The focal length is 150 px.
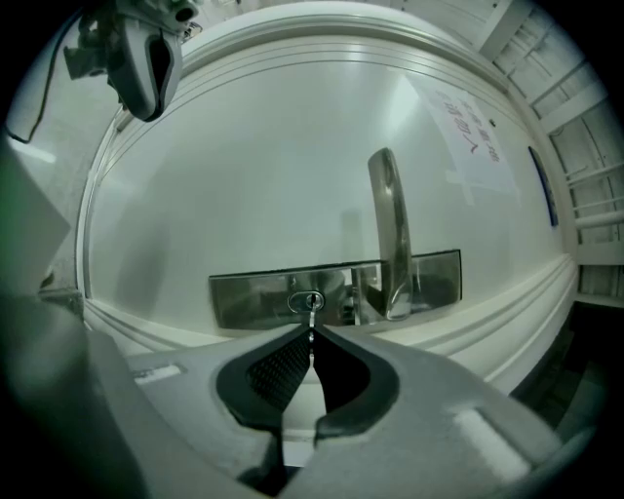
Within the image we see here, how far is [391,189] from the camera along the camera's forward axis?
0.303 ft

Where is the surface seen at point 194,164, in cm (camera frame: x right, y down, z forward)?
(-20.1, -14.4, 18.9)

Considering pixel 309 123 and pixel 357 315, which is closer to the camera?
pixel 357 315

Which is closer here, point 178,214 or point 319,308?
point 319,308

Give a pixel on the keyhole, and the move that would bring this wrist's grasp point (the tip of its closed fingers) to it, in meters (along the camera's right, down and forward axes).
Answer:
[309,301], offset (0.004, 0.003, 0.043)

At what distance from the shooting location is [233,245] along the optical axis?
0.174m

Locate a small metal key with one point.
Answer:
[310,325]

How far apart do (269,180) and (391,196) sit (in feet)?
0.479

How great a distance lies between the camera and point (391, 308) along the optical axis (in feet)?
0.312

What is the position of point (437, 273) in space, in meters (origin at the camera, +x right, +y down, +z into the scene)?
(0.149, 0.030, 0.143)

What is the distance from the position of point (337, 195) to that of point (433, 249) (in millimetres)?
135

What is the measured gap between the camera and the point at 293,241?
16.7 cm

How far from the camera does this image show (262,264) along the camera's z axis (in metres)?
0.168

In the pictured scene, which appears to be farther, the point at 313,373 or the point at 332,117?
the point at 332,117

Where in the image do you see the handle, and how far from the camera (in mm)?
(389, 229), 95 mm

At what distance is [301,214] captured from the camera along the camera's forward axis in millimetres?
168

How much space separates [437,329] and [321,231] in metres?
0.178

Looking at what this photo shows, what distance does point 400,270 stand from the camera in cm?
9.1

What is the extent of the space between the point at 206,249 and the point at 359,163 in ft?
0.765

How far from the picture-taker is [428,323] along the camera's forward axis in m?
0.139
